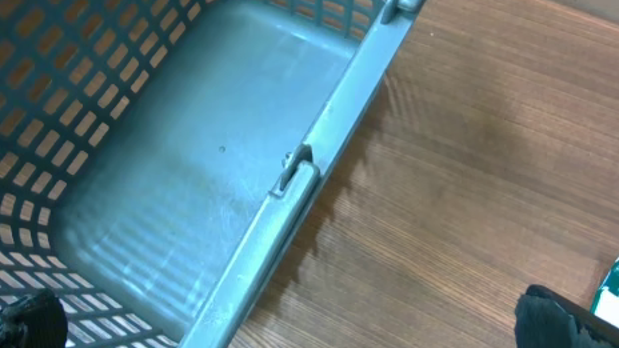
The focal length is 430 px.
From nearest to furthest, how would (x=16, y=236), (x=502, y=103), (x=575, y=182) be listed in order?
(x=16, y=236) → (x=575, y=182) → (x=502, y=103)

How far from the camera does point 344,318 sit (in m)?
0.42

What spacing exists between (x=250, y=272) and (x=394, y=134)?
0.34 metres

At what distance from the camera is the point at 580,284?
1.390 feet

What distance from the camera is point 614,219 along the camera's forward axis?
442mm

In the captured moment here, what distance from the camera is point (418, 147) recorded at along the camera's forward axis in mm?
479

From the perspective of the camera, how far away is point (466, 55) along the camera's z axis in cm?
51.4

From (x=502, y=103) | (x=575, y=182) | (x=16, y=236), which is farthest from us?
(x=502, y=103)

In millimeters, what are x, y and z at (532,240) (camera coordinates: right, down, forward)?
(222, 66, 440)

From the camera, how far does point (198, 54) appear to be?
496 millimetres

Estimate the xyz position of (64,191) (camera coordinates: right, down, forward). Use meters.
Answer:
(-0.254, 0.018, 0.437)

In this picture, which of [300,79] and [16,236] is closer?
[16,236]

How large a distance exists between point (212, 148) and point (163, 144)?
2.14 inches

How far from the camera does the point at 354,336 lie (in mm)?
420

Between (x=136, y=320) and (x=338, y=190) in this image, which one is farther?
(x=338, y=190)

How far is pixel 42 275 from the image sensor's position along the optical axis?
1.238ft

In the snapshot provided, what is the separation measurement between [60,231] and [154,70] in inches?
7.80

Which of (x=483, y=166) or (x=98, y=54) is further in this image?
(x=483, y=166)

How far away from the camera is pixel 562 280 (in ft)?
1.40

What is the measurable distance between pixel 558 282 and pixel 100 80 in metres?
0.49

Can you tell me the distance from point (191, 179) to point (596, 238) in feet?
1.35

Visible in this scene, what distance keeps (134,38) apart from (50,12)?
0.10 m

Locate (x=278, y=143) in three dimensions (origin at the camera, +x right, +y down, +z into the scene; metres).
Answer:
(-0.034, -0.033, 0.467)
